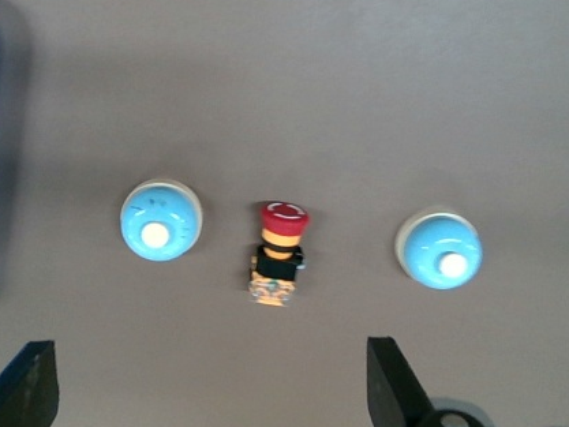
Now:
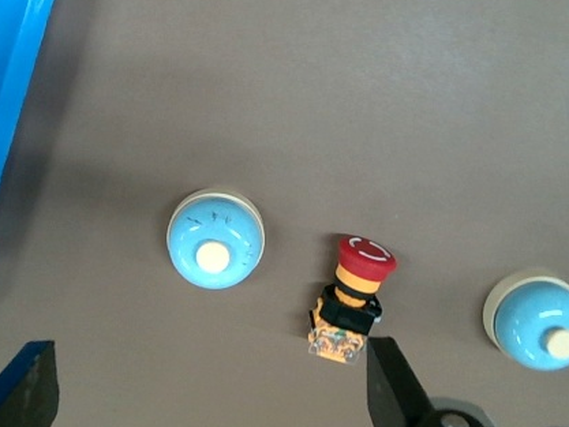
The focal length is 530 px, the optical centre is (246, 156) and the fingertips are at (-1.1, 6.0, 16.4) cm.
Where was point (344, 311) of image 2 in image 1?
[273, 264]
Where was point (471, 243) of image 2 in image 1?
[375, 193]
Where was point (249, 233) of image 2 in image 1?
[183, 212]
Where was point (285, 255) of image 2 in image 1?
[222, 225]
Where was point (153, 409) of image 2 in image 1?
[134, 366]
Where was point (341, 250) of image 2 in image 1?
[263, 215]
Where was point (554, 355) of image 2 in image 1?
[453, 275]
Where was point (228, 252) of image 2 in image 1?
[167, 229]
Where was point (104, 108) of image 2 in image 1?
[54, 126]
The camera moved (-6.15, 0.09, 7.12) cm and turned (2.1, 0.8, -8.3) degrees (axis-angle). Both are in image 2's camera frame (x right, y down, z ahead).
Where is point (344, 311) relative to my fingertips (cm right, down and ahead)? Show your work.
Match in image 1: (273, 264)
Lens distortion: small
Without the rotation = (273, 264) rotated by (-2.1, -0.8, 8.3) degrees = (248, 287)
Shift in x = 248 - 344 = -96 px
Pixels from centre = 248 - 246 = 2 px
Depth = (focal length * move right - pixels from centre * move ahead) / shift = (530 * (-6.15) - 2 * 7.12) / (-96) = (-3259.5 - 14.24) / (-96) = -3273.74 / (-96) = 34.1 cm
Right of the camera: about 6.4 cm
Down from the camera: about 10.1 cm
Offset = (right, down, depth) - fingertips = (6.4, 10.1, 34.1) - (-1.1, 6.0, 16.4) = (7.5, 4.1, 17.7) cm
Between the fingers? no
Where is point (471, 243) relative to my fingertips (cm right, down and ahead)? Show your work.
Match in image 1: (375, 193)
Lens distortion: small
Without the rotation = (375, 193) rotated by (-2.1, -0.8, 8.3) degrees = (360, 230)
Shift in x = 360 - 471 = -111 px
Pixels from centre = 360 - 246 = 114 px
Depth = (focal length * move right - pixels from centre * move ahead) / shift = (530 * (-6.15) - 114 * 7.12) / (-111) = (-3259.5 - 811.68) / (-111) = -4071.18 / (-111) = 36.7 cm
Right of the camera = (x - centre x) * depth / focal length = (471 - 246) * 36.7 / 530 = 15.6 cm
Down from the camera = (y - centre y) * depth / focal length = (243 - 156) * 36.7 / 530 = 6.0 cm
Offset = (right, down, depth) - fingertips = (15.6, 6.0, 36.7) - (-1.1, 6.0, 16.4) = (16.7, 0.0, 20.3) cm
Between the fingers? no
